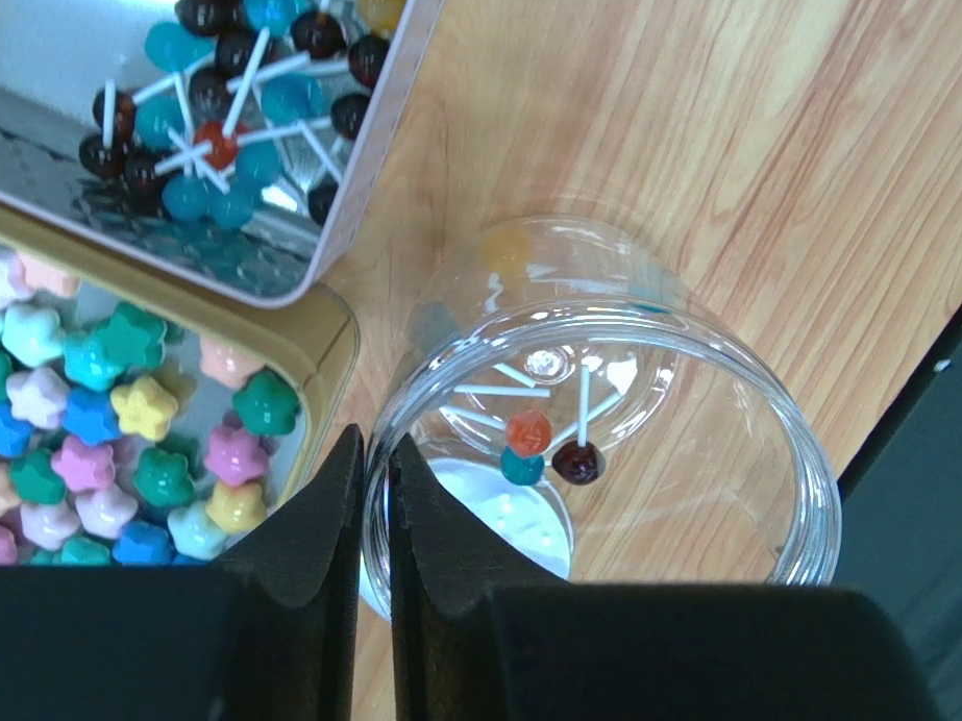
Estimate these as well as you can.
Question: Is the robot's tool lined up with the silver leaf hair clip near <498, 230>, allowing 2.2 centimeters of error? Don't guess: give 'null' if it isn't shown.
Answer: null

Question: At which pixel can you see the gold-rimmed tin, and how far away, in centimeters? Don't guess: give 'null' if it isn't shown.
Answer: <331, 323>, 21.4 centimeters

